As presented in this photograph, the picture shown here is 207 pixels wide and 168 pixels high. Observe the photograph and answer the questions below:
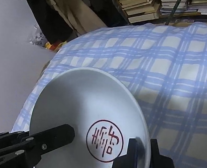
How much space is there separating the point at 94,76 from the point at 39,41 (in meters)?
1.12

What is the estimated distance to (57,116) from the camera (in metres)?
0.15

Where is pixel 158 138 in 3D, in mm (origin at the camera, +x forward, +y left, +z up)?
(187, -69, -69)

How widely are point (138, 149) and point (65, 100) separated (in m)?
0.08

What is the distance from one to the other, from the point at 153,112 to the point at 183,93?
51mm

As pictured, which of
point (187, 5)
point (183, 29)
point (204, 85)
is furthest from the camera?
point (187, 5)

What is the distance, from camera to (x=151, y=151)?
0.297 ft

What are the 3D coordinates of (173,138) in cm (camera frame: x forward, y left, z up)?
(17.3, -8.4, -6.6)

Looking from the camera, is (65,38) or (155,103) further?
(65,38)

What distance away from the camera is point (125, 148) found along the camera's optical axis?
0.430 feet

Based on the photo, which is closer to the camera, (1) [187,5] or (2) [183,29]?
(2) [183,29]

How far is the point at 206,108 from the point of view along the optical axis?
0.550ft

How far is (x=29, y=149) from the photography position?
4.08 inches

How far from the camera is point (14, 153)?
3.37 inches

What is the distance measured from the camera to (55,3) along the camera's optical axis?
0.91 meters

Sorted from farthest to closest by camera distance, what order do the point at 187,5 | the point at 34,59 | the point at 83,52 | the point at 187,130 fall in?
1. the point at 34,59
2. the point at 187,5
3. the point at 83,52
4. the point at 187,130

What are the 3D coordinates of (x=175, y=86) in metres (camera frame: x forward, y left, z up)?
(0.214, -0.103, -0.003)

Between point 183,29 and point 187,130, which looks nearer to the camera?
point 187,130

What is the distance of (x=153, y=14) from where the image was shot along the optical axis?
883mm

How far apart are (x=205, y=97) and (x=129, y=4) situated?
2.900ft

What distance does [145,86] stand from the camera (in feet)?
0.79

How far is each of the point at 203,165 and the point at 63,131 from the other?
0.491 ft

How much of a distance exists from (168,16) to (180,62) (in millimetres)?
677
